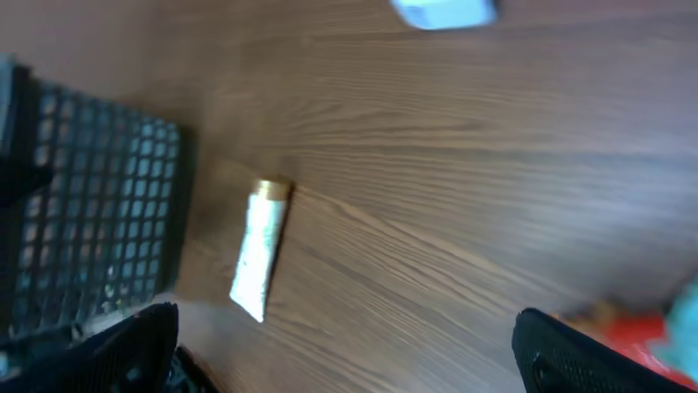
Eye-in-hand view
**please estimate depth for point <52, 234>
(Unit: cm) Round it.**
The camera is 52 cm from point <52, 234>.

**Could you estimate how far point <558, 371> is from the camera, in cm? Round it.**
That's 8 cm.

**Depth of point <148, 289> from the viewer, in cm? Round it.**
Roughly 65 cm.

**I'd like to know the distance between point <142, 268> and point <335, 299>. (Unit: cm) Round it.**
40 cm

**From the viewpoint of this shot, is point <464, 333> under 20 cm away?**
No

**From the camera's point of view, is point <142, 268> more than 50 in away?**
No

